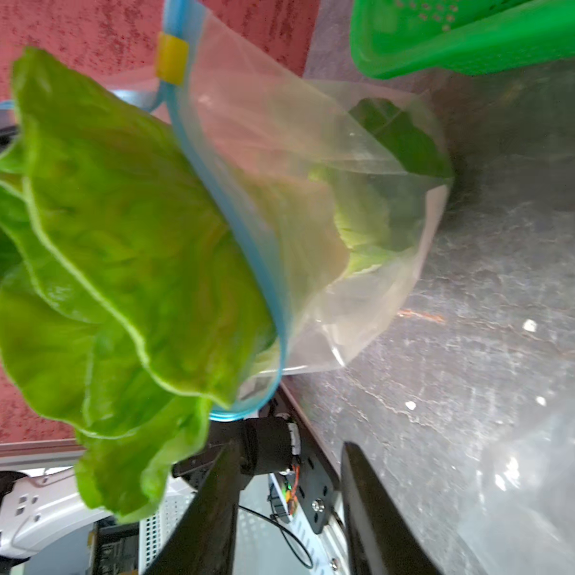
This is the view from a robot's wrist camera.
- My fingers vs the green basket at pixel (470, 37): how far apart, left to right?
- Right by 96 mm.
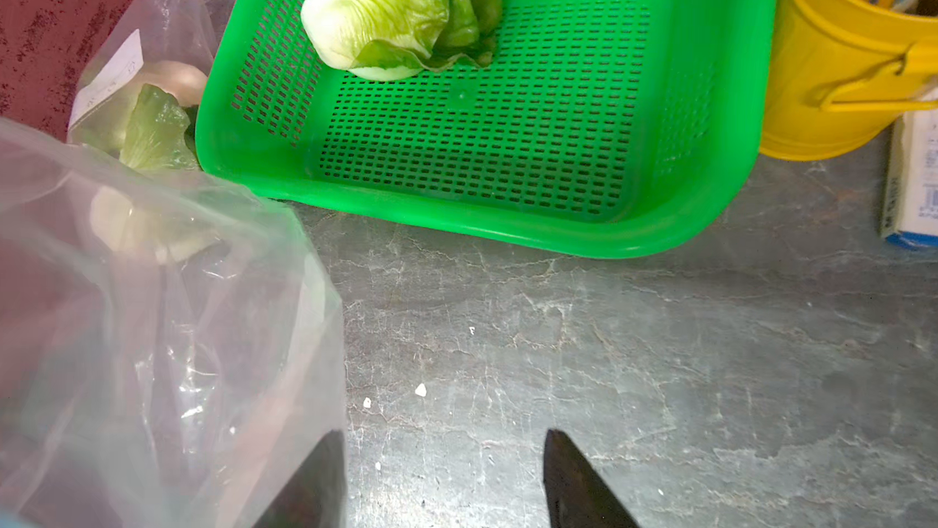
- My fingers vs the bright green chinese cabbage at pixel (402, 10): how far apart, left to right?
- Left by 28 mm.
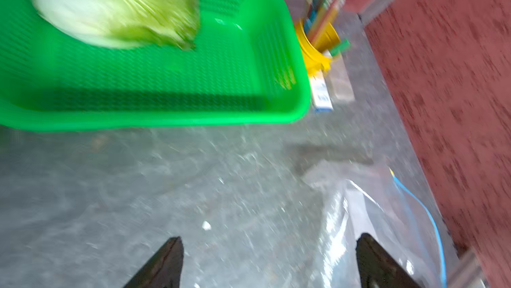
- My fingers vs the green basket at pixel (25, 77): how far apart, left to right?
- Left by 265 mm.
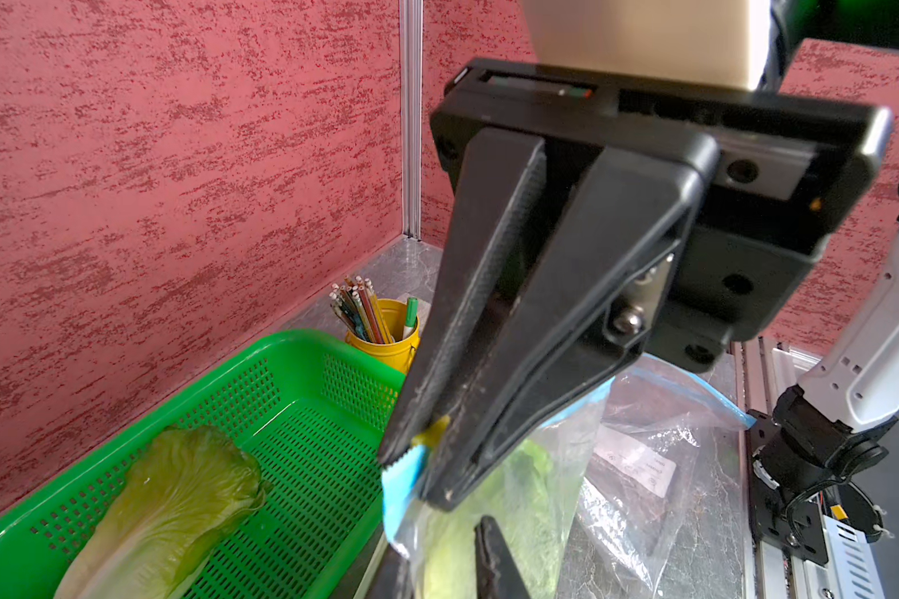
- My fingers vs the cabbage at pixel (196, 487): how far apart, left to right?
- Left by 229 mm.
